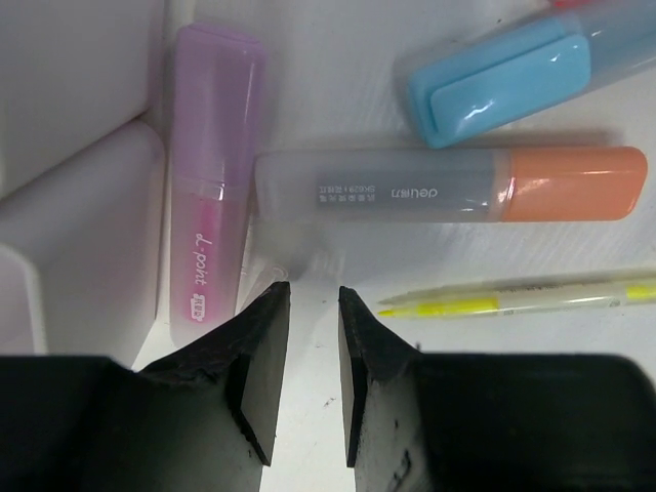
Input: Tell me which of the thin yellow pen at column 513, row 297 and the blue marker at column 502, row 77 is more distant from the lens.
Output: the thin yellow pen
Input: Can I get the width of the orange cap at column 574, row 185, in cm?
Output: 2 cm
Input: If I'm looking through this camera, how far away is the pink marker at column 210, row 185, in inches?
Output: 5 in
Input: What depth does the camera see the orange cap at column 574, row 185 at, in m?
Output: 0.12 m
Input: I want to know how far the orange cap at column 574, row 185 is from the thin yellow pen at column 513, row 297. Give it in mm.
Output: 52 mm
